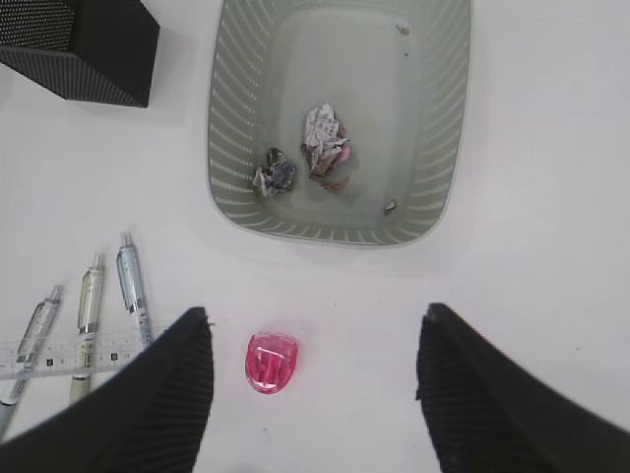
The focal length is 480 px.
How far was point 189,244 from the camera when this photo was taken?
15.17 inches

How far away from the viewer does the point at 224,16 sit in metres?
0.310

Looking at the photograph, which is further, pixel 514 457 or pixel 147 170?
pixel 147 170

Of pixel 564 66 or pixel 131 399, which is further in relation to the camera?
pixel 564 66

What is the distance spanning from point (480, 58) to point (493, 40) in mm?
17

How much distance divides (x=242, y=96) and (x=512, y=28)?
0.219 meters

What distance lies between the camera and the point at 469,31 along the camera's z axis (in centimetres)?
29.8

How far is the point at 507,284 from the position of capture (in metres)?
0.369

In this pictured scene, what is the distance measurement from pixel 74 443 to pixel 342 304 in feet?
1.035

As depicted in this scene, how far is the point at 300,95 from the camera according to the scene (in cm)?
38.9

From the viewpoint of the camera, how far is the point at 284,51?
1.286ft

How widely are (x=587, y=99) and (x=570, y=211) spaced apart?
3.48 inches

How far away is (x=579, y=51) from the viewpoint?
0.380 metres

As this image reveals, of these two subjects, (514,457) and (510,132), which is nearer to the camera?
(514,457)

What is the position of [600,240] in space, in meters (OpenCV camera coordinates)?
(0.214, 0.017, 0.367)

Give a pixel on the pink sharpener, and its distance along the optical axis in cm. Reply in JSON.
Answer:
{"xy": [271, 362], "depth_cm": 35.7}

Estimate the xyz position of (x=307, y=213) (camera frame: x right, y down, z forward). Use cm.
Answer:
(-0.8, -0.4, 37.8)

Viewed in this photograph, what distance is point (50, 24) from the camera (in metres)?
0.371
